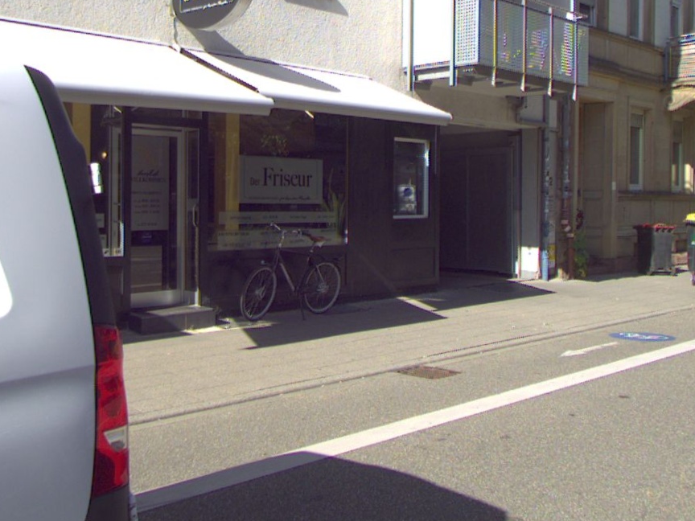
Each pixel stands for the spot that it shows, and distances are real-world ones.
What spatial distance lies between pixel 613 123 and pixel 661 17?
3.41 meters

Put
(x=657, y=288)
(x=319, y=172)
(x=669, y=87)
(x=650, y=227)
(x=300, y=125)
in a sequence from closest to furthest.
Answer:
(x=319, y=172)
(x=300, y=125)
(x=657, y=288)
(x=650, y=227)
(x=669, y=87)

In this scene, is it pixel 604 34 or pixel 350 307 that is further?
pixel 604 34

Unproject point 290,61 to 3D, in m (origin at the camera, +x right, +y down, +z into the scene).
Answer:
(-0.73, -2.47, 10.17)

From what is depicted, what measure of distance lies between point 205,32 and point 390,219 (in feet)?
13.8

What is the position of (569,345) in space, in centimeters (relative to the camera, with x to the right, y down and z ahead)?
(244, 89, 945)

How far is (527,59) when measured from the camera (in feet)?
40.2

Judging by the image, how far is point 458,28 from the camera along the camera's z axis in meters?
11.6

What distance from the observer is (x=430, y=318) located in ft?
34.9

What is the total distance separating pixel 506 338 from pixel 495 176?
7.01 m

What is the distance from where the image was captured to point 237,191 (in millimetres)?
9997

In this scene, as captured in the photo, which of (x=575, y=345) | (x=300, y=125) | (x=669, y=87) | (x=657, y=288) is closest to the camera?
(x=575, y=345)

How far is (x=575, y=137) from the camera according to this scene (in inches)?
640

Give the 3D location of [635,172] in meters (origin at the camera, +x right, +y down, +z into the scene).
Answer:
(6.18, -1.88, 18.39)

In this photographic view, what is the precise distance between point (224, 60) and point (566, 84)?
22.3ft

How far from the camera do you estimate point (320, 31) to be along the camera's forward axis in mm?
10861

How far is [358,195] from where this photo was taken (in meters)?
11.6

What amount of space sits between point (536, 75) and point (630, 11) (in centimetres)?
640

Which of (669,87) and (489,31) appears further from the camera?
(669,87)

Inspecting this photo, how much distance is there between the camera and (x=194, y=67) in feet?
25.8

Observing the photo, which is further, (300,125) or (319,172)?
(300,125)

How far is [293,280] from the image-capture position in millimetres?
10210

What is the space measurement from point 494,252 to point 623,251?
3284 millimetres
